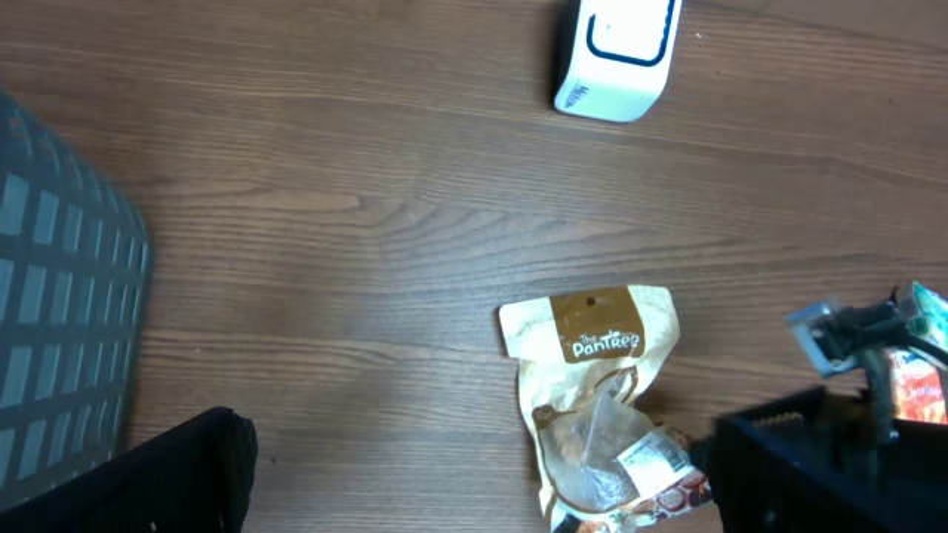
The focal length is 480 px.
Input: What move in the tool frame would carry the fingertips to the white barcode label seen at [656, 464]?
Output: In the end effector's own frame, reaching the white barcode label seen at [656, 464] takes a move of 13.9 centimeters to the right, 22.4 centimeters down and 19.3 centimeters forward.
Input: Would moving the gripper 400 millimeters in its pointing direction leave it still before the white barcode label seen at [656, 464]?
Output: No.
